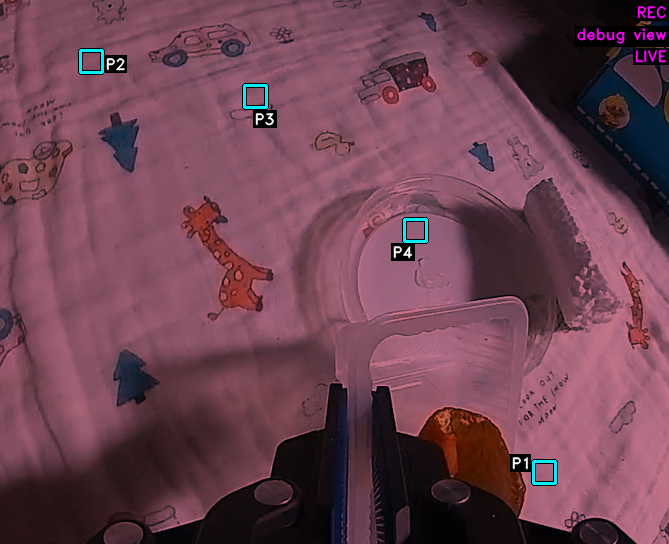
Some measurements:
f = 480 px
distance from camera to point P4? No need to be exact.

roughly 21 centimetres

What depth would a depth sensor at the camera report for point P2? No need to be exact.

roughly 20 centimetres

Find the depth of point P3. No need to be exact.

roughly 22 centimetres

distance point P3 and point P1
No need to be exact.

roughly 21 centimetres

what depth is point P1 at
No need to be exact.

roughly 18 centimetres

